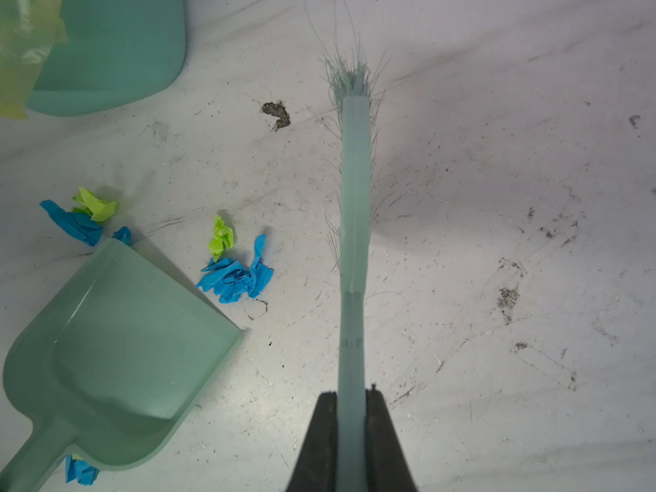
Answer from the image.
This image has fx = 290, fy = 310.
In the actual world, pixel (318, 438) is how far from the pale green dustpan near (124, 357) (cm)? 28.3
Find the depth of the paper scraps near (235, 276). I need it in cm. 26.8
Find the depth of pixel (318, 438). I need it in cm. 7.4
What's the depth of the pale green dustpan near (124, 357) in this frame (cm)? 28.4
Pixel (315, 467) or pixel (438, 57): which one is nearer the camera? pixel (315, 467)
